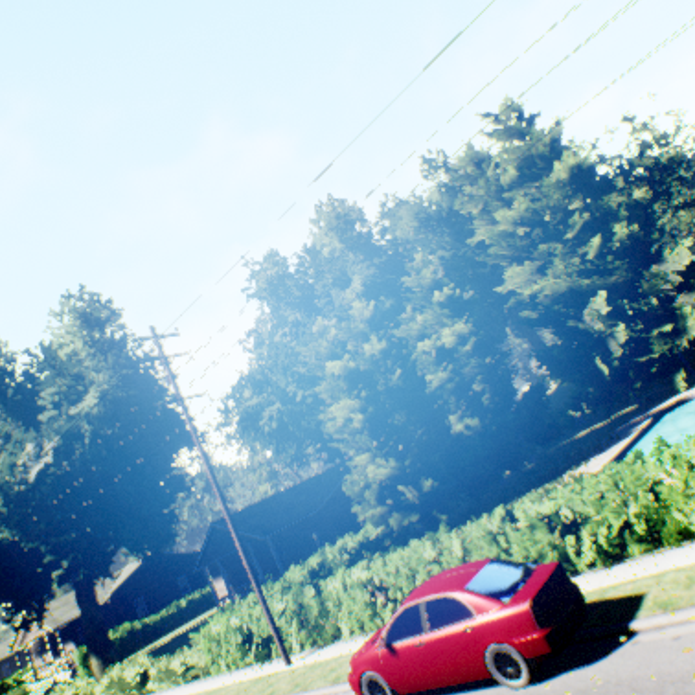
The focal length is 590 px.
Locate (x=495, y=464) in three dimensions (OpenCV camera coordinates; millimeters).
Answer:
(8425, 6661, 37158)

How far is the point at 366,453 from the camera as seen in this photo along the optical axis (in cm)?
3086

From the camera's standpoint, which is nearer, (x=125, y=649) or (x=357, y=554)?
(x=357, y=554)

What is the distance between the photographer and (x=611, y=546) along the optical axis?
549 inches

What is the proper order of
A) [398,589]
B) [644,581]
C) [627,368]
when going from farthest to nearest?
[627,368]
[398,589]
[644,581]

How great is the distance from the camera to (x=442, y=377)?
38875 millimetres

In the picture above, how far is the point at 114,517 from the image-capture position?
34.3m

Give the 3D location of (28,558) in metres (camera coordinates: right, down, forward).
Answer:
(-19.52, 12.74, 35.16)

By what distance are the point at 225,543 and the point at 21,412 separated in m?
16.1

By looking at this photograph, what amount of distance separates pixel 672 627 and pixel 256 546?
41.1 metres

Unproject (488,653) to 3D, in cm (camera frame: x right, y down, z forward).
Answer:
(221, 497, 1072)

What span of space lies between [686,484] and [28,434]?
32745 millimetres

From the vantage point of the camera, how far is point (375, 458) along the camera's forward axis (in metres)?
30.1

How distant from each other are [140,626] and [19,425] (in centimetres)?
2426

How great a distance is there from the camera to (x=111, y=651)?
38842 millimetres

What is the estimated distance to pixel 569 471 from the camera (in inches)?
1208

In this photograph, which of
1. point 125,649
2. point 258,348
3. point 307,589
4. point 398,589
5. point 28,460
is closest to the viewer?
point 398,589

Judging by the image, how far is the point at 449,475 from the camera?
32728 mm

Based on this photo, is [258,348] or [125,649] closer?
[125,649]

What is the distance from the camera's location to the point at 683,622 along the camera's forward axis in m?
10.2

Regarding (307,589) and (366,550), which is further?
(366,550)

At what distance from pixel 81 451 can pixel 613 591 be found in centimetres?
2946

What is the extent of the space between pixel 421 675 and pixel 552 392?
210 feet
